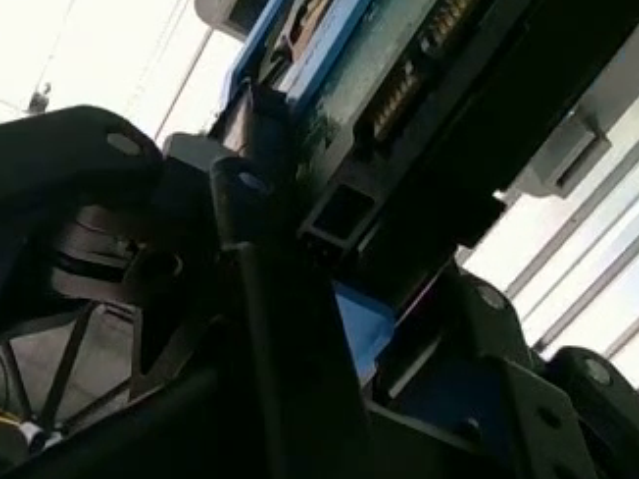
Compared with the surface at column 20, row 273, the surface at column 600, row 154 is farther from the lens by 0.272 m.
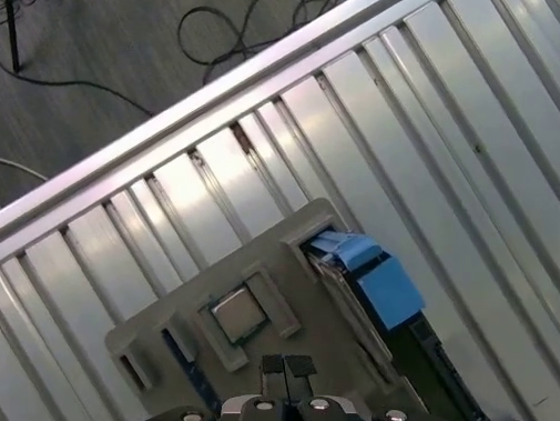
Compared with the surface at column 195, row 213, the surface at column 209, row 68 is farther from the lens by 0.838 m.
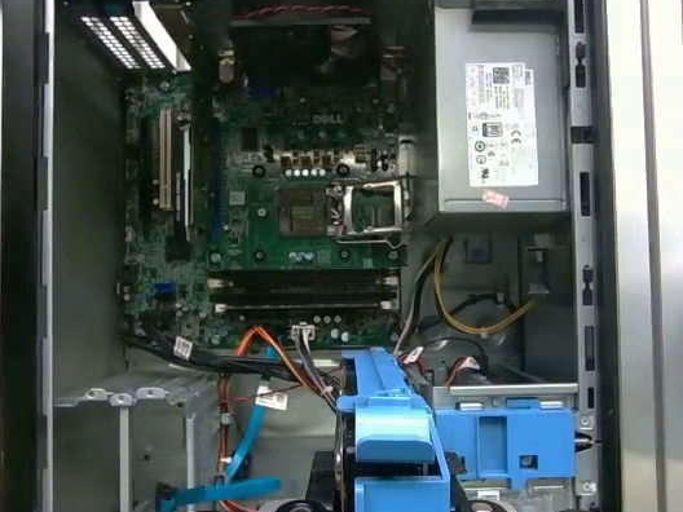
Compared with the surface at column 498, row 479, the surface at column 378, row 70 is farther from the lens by 0.117 m.
